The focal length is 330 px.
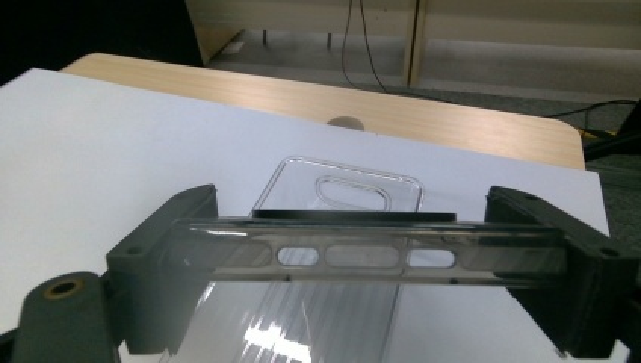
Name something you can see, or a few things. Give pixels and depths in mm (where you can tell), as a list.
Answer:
- tray [337, 194]
- panel [363, 253]: 70 mm

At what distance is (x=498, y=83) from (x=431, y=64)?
0.34 m

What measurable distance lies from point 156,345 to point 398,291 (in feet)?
0.65

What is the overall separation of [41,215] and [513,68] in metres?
1.86

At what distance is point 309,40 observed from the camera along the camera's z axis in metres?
2.02

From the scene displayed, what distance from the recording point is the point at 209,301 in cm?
24.7

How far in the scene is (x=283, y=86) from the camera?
1.554 ft

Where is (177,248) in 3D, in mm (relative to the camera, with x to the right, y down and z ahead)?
(-31, 15, 71)

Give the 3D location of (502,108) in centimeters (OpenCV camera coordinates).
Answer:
(80.4, -31.9, 143.6)

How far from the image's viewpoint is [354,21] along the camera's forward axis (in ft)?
4.62

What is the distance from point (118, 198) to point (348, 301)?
0.25 metres

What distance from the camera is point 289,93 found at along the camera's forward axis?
0.46 metres

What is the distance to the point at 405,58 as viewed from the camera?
4.820 feet

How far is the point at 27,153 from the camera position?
0.39 metres

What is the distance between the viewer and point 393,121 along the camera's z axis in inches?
15.75

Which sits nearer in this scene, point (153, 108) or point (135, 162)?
point (135, 162)

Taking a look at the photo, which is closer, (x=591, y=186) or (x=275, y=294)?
(x=275, y=294)

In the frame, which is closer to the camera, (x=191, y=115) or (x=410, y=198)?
(x=410, y=198)
